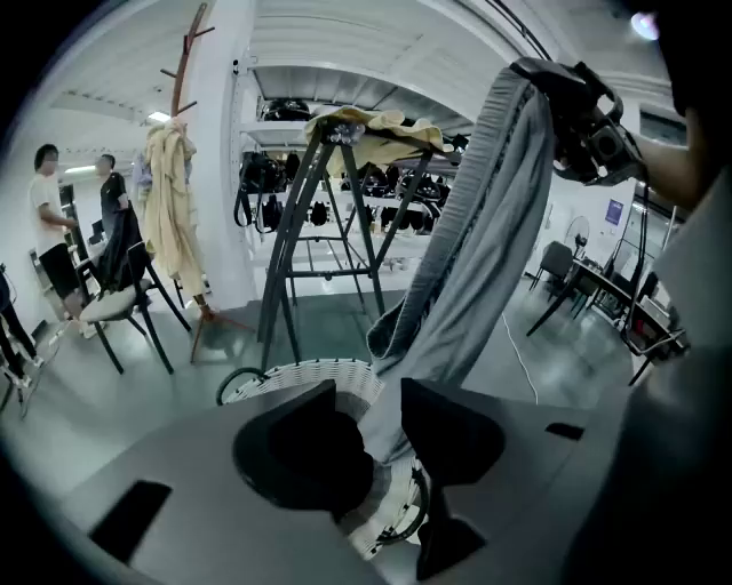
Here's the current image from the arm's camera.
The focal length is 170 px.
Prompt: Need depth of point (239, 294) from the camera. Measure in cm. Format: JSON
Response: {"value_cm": 102.6}

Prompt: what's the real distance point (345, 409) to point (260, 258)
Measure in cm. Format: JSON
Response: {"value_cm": 107.3}

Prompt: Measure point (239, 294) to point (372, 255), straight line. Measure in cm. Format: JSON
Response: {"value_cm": 104.2}

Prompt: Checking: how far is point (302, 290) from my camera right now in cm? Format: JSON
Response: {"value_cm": 135.2}

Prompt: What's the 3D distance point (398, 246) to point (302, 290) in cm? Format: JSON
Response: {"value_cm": 93.4}

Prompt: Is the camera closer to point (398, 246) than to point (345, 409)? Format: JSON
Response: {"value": false}

